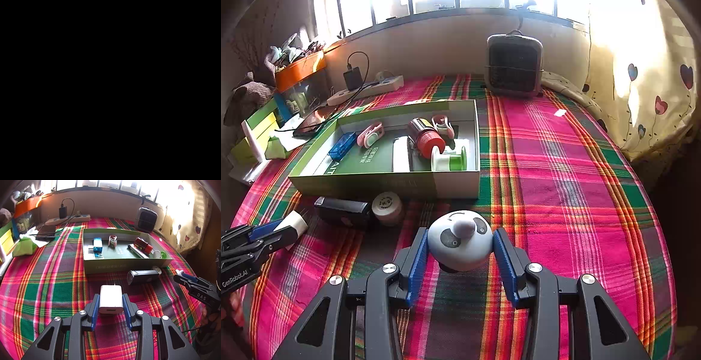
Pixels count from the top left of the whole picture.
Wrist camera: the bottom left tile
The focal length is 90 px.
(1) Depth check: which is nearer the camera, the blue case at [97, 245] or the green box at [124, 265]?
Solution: It's the green box.
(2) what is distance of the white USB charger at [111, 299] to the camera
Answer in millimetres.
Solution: 108 mm from the camera.
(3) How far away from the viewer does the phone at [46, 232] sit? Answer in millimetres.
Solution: The depth is 216 mm.
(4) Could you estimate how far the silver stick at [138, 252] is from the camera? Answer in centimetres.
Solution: 22.0 cm, roughly.
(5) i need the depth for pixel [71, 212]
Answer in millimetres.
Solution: Approximately 398 mm.
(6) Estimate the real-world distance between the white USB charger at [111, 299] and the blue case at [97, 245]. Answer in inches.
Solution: About 5.6 in apart.
